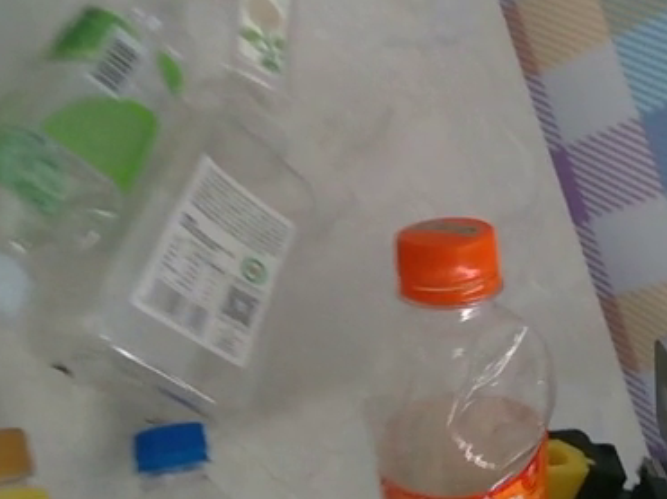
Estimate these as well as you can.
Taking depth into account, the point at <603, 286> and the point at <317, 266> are 0.451 m apart.
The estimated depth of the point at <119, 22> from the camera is 0.322 m.
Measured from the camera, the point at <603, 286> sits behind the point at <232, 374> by 0.450 m.
